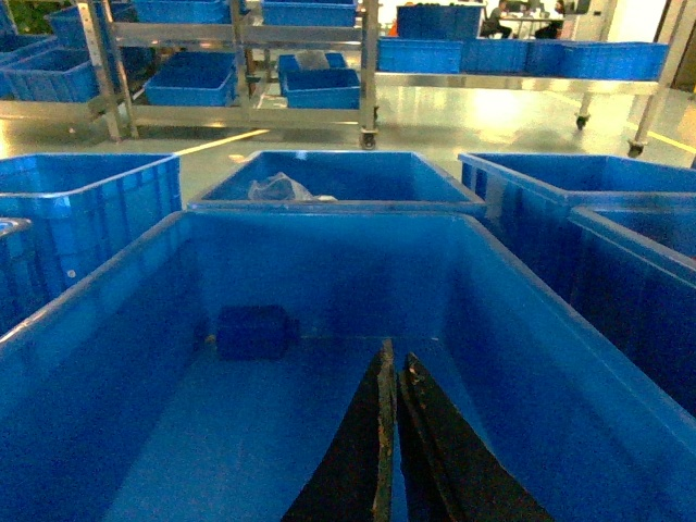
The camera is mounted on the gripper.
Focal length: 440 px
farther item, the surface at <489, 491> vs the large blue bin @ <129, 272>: the large blue bin @ <129, 272>
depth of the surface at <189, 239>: 467 mm
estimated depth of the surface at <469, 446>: 71 mm
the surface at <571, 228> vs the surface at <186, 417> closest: the surface at <186, 417>
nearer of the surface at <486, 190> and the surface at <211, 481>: the surface at <211, 481>
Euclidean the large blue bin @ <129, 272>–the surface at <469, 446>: 332 mm
